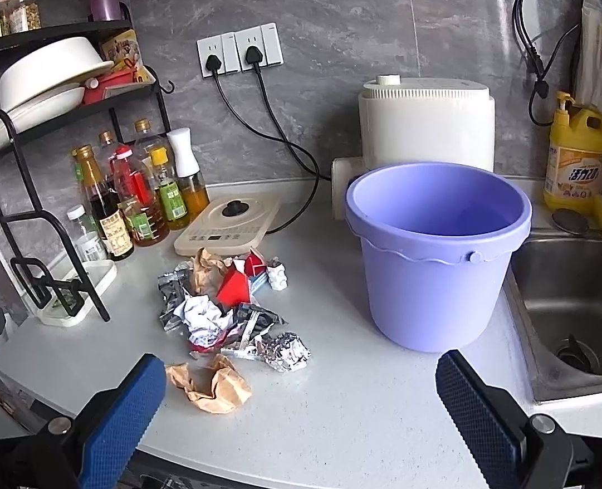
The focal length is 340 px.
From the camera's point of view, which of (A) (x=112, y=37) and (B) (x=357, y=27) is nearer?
(B) (x=357, y=27)

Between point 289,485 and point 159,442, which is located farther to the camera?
point 159,442

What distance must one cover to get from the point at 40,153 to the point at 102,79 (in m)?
0.21

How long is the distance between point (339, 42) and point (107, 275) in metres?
0.62

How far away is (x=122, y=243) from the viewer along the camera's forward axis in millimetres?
641

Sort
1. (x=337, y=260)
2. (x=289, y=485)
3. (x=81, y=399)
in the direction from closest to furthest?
1. (x=289, y=485)
2. (x=81, y=399)
3. (x=337, y=260)

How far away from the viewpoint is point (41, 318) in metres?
0.48

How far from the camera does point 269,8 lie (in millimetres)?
546

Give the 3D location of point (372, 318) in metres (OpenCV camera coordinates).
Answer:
(0.087, 0.089, 0.403)

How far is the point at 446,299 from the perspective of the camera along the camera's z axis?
29.3 centimetres

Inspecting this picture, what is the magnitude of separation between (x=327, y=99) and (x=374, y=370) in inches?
19.86

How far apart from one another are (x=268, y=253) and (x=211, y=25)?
48.1 cm

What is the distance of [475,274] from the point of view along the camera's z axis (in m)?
0.27

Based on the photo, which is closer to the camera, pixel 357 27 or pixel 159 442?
pixel 159 442

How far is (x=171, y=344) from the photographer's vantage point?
1.398 feet

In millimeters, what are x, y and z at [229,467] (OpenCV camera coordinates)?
(-68, 210, 270)

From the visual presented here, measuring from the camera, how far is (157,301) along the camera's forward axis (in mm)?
513

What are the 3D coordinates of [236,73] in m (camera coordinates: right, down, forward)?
(-0.130, -0.349, 0.632)

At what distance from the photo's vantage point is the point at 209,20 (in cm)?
57.5

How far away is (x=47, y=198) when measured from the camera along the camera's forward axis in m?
0.56

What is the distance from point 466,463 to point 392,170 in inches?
13.00

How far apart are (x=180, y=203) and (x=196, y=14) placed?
41.4cm

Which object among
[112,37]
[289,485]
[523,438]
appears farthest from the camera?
[112,37]
